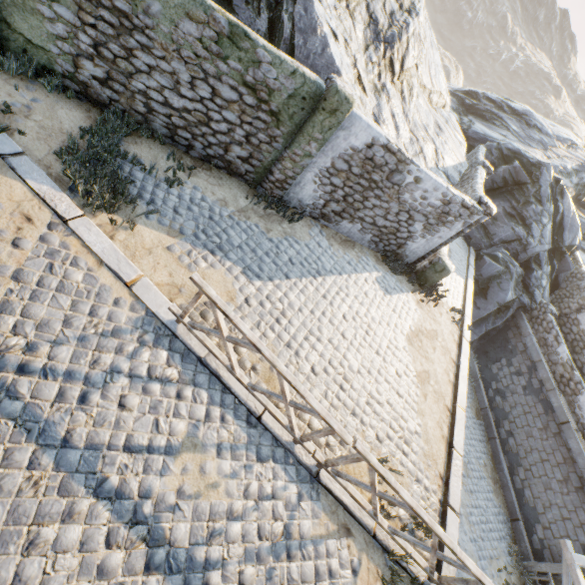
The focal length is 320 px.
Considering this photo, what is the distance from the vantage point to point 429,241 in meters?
10.7

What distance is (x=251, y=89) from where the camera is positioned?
22.0 ft

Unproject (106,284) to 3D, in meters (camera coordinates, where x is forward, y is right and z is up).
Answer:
(5.09, -3.00, 0.14)

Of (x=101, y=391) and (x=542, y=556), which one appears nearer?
(x=101, y=391)

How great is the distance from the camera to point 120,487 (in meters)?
3.97

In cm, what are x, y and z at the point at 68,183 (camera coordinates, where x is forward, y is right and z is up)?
(556, -398, 194)

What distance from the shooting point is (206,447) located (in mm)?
4783

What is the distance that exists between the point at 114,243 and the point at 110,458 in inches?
134

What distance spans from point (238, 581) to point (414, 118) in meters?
16.2

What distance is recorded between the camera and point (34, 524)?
11.2 feet

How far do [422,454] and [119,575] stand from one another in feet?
20.5

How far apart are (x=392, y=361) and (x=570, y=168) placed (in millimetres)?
21239

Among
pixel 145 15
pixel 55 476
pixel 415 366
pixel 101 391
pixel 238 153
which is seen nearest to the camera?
pixel 55 476

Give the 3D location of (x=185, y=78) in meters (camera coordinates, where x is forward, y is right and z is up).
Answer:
(6.48, -2.22, 4.42)

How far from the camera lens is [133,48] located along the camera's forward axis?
237 inches

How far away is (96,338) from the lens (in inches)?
182

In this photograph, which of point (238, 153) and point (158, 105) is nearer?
point (158, 105)

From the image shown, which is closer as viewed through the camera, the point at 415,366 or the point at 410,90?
the point at 415,366

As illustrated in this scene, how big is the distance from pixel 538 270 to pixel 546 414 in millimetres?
7396

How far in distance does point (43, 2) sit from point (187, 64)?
2.46m

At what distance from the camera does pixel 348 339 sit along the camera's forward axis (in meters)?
7.90

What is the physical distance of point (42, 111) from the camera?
5.97 m

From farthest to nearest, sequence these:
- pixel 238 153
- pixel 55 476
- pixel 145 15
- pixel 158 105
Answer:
pixel 238 153 > pixel 158 105 > pixel 145 15 > pixel 55 476
